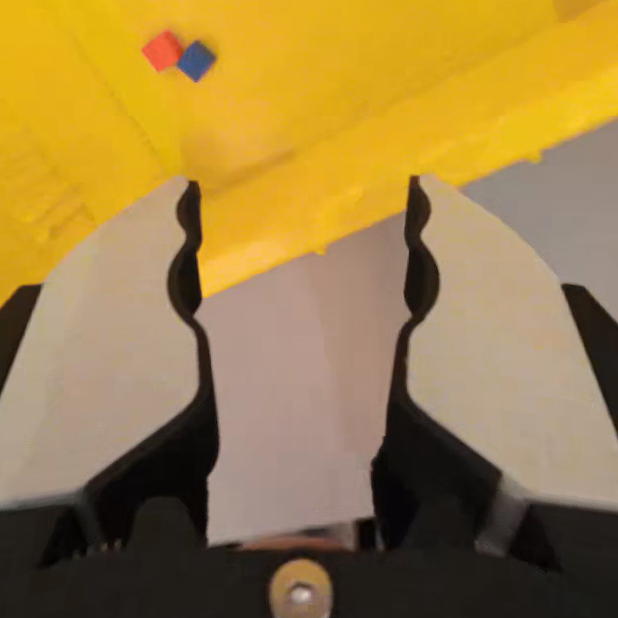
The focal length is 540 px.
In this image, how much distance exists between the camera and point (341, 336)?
0.903 ft

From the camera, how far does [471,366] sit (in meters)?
0.079

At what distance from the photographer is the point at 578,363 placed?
0.259 feet

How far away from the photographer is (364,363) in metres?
0.284

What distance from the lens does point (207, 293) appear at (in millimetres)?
199

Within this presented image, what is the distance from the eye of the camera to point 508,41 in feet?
0.593

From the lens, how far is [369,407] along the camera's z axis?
304mm

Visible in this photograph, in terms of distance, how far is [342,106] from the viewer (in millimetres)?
200
